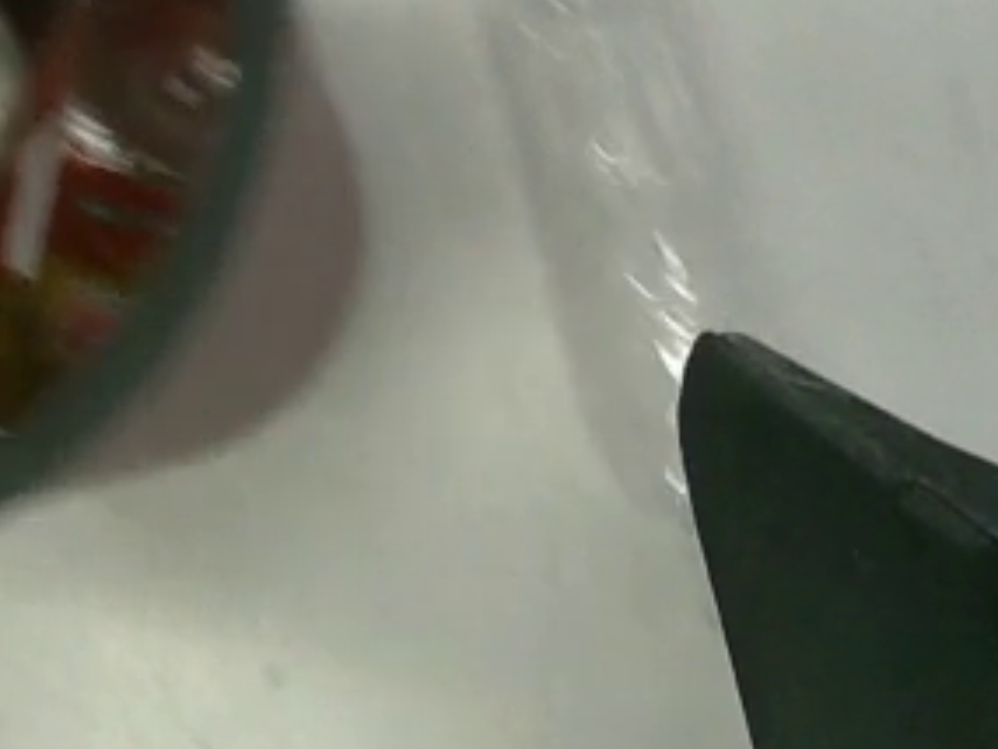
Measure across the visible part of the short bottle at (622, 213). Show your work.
Real size ≈ 6.1 cm
Opposite edges: (539, 236), (729, 185)
Size in pixels = √((729 - 539)² + (236 - 185)²) = 197 px
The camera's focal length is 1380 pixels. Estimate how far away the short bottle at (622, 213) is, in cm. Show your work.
Depth = focal length · real size / size in pixels = 1380 · 6.1 / 197 = 42.7 cm
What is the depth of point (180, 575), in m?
0.443
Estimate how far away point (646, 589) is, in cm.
41.8
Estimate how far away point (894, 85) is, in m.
0.431
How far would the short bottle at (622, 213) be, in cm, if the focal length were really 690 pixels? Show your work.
Depth = focal length · real size / size in pixels = 690 · 6.1 / 197 = 21.4 cm
